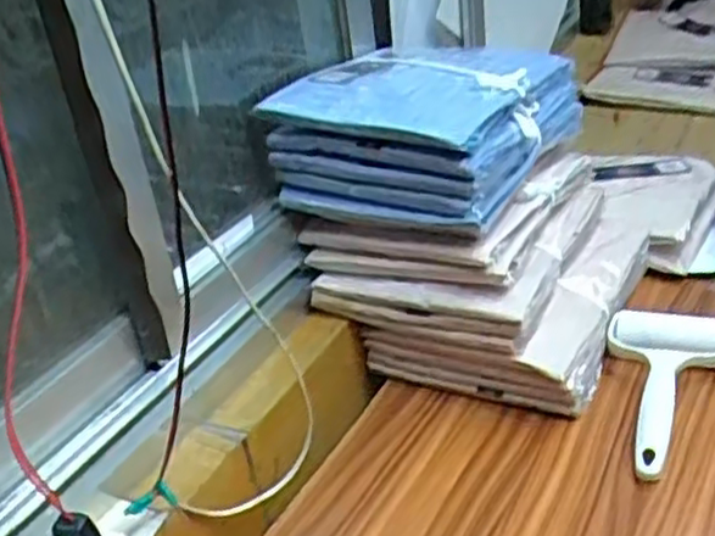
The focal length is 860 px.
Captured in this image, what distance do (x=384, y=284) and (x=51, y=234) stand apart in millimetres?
296

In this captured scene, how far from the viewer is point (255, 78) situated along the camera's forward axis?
0.832 m

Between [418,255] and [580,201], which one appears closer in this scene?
[418,255]

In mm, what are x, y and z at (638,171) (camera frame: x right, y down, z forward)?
(349, -120, 1053)

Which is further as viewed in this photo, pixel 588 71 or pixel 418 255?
pixel 588 71

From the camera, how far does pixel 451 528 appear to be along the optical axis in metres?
0.688

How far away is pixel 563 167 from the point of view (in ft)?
2.913

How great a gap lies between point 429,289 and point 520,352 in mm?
99

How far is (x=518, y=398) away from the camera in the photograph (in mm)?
785

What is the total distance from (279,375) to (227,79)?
0.893ft

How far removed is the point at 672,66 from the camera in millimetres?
1439

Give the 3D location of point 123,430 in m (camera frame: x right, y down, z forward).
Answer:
(-0.182, 0.127, 0.680)

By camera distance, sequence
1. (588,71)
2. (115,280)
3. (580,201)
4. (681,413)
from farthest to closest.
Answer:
(588,71) → (580,201) → (681,413) → (115,280)

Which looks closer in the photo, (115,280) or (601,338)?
(115,280)

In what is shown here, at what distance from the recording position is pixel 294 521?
0.714 m

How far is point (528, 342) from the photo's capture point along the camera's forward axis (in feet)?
2.439

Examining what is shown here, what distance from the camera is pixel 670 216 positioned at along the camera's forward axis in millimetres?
951

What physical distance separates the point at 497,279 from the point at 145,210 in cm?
29.9

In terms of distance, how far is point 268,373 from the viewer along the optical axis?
2.492 feet

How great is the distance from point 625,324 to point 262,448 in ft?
1.181

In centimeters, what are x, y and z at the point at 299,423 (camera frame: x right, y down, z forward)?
(-5.1, 13.5, 75.0)

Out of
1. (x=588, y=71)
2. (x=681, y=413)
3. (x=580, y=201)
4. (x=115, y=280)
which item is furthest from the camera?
(x=588, y=71)

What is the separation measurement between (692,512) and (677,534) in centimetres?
2.6
